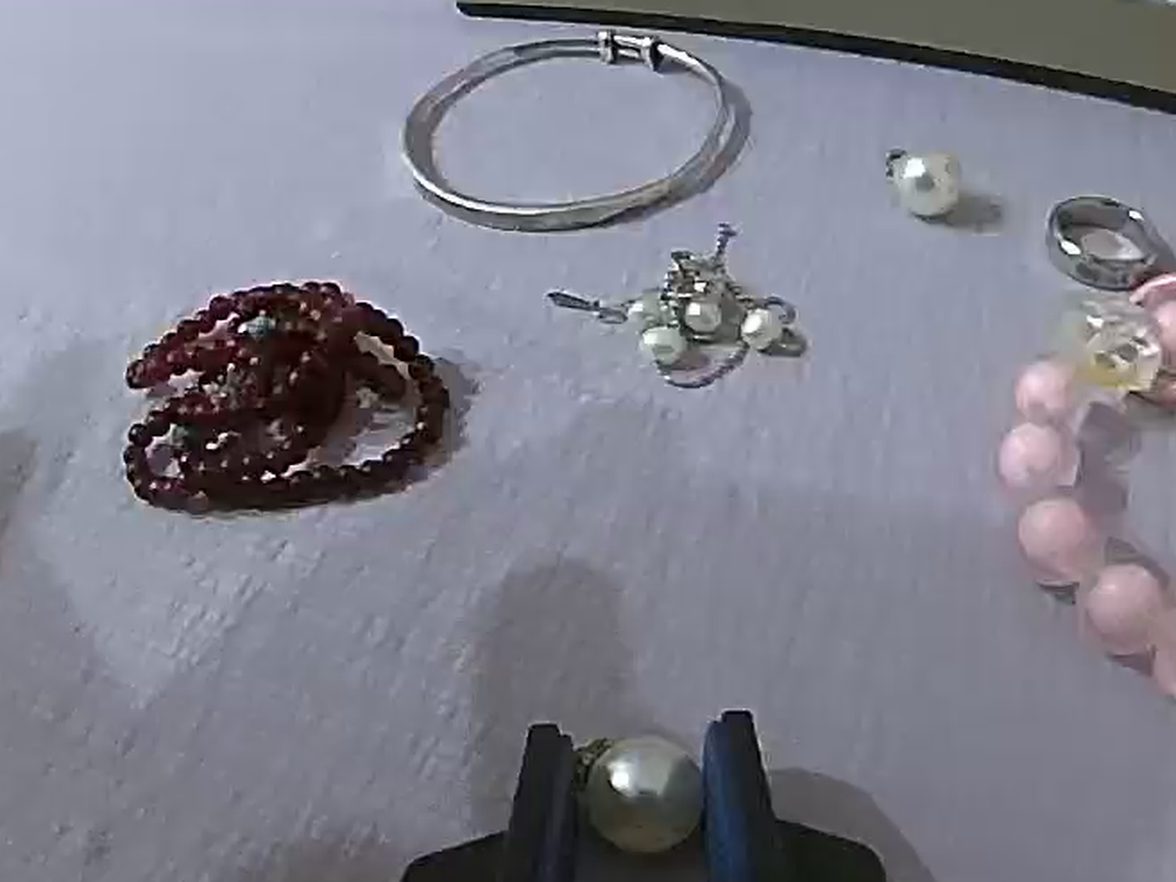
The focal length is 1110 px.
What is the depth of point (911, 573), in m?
0.15
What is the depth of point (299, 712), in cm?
13.9
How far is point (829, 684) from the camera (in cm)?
13.7
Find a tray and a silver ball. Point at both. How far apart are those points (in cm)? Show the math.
Tray: at (1065, 18), depth ≈ 21.6 cm
Silver ball: at (647, 786), depth ≈ 12.0 cm
Difference in the image plane ≈ 16.5 cm
Depth difference = 21.6 − 12.0 = 9.6 cm
Distance = √(difference in the image plane² + depth difference²) = √(16.5² + 9.6²) = 19.1 cm
